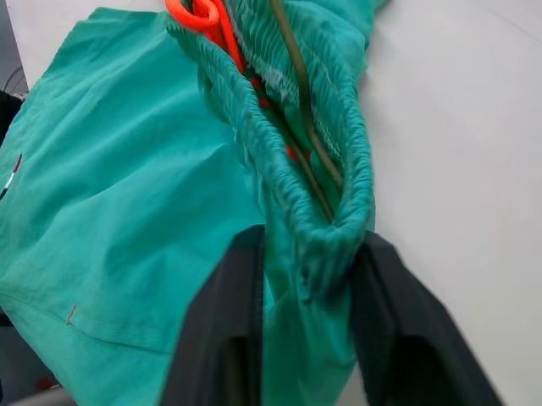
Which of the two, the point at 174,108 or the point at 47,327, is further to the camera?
the point at 174,108

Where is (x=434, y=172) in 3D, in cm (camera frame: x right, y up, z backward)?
(9.5, 1.9, -19.4)

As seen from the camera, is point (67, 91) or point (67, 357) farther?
point (67, 91)

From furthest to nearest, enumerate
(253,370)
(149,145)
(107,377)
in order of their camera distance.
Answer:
(149,145)
(107,377)
(253,370)

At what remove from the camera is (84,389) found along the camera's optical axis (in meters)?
0.128

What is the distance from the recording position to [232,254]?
73 millimetres

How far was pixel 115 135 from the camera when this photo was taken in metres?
0.191

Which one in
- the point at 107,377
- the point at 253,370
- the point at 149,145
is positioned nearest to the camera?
the point at 253,370

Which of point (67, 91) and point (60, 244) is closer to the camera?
point (60, 244)

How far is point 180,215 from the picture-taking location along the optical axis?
14.8cm

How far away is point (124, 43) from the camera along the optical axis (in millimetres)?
241

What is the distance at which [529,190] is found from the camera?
0.620ft

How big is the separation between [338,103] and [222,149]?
81 mm

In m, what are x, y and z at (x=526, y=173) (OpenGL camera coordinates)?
(0.150, 0.019, -0.194)

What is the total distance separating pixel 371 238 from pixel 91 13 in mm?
316

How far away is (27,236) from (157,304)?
94mm

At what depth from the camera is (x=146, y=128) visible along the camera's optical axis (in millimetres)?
188

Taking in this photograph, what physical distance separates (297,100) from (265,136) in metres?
0.046

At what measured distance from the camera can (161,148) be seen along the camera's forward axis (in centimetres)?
18.0

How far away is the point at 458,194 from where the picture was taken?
188 millimetres

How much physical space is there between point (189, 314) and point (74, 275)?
10.8 cm

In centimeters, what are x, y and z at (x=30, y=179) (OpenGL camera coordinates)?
(-14.0, 1.5, -19.1)

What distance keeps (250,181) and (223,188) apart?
14 mm
